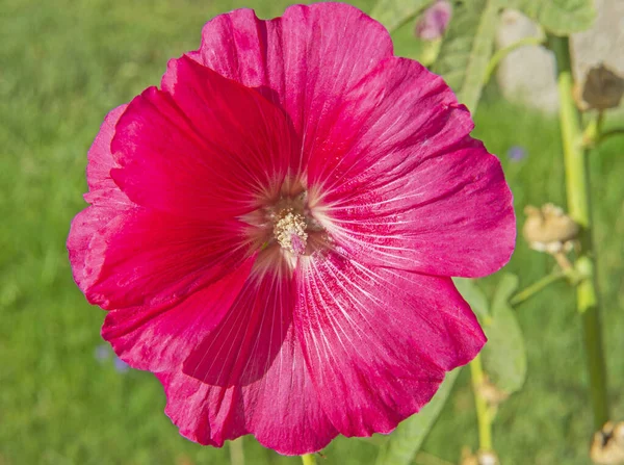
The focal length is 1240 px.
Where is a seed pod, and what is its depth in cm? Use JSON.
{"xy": [549, 229], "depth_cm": 37.5}
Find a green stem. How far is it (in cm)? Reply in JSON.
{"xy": [580, 217], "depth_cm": 38.3}
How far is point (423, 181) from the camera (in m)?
0.306
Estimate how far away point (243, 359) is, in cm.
31.7
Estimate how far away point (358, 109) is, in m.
0.300
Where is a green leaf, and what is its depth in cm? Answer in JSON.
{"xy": [504, 340], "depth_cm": 39.6}
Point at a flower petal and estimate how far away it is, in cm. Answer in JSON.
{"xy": [412, 179], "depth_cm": 30.7}
